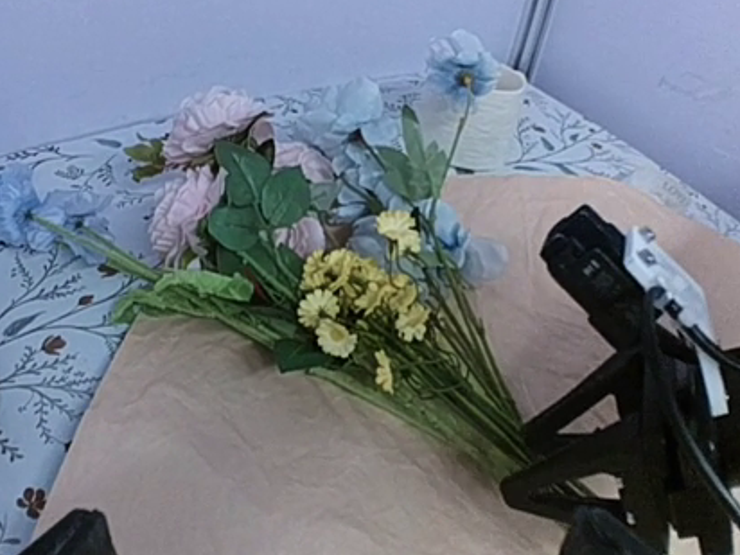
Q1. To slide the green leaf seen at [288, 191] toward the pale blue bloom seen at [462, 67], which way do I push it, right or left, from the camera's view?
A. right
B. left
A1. A

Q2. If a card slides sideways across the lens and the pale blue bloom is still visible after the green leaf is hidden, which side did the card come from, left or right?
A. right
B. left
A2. B

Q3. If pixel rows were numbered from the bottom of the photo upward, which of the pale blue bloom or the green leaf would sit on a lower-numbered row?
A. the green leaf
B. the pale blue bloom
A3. A

